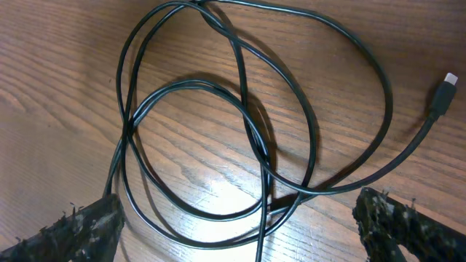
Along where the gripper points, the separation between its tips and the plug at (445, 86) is 8.1 cm.
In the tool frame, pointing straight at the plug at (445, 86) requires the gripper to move up.
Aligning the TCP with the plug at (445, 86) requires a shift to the right.
